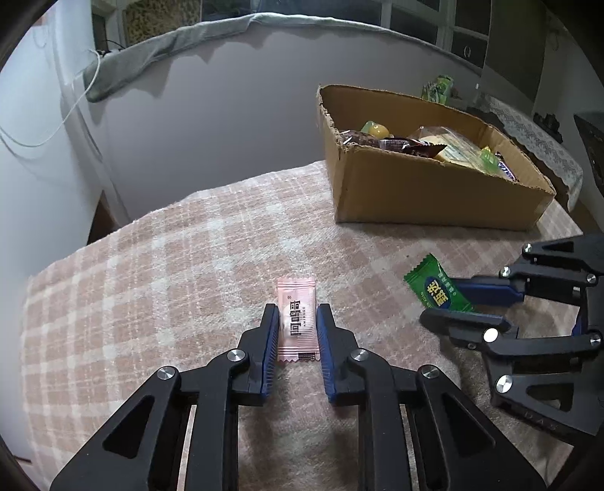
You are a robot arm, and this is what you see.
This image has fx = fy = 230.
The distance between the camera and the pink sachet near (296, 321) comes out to 122 millimetres.
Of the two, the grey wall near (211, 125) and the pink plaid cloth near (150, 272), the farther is the grey wall.
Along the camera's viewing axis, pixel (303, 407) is 97 millimetres out.
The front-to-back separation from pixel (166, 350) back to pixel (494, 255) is 42 millimetres.
